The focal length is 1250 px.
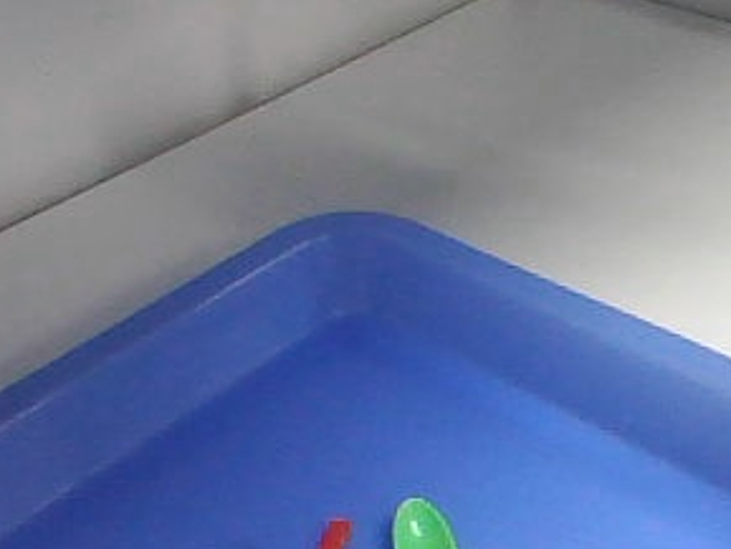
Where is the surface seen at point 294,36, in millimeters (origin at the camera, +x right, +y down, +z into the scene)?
(-34, -115, 610)

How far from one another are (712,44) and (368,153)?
0.621ft

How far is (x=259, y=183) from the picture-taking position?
533 mm

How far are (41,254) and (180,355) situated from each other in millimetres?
121

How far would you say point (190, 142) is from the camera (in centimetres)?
56.7

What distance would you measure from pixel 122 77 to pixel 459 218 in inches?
6.38

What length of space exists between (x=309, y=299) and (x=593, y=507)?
0.426 ft

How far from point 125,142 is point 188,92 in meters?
0.039

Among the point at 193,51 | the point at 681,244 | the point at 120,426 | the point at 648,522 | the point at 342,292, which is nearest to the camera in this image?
the point at 648,522

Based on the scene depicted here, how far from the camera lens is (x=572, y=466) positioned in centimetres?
37.5

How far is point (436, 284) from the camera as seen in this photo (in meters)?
0.421

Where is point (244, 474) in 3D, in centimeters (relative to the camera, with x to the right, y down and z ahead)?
(-3.7, 6.1, 38.0)

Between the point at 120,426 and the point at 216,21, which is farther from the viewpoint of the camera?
the point at 216,21

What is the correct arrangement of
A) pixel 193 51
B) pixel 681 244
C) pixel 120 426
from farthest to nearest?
pixel 193 51, pixel 681 244, pixel 120 426

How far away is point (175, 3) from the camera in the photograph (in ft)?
1.811

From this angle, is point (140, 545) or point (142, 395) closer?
point (140, 545)

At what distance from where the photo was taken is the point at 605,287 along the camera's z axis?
1.495ft

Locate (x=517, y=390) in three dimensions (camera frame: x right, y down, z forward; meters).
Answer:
(0.050, 0.038, 0.405)

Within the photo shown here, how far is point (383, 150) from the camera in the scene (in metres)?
0.553

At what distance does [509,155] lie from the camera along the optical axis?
0.542 m

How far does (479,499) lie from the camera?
366mm

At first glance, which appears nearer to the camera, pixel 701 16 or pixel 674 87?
pixel 674 87

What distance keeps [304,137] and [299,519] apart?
0.800 feet
